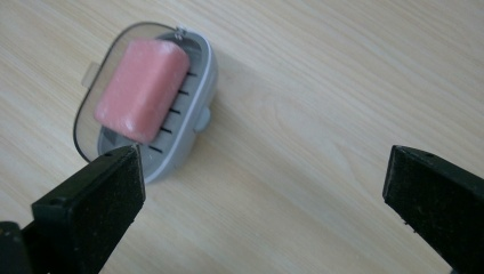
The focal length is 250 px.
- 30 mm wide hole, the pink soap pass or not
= no
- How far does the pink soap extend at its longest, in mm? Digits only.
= 74
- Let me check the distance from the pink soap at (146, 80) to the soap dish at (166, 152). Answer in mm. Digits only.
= 54
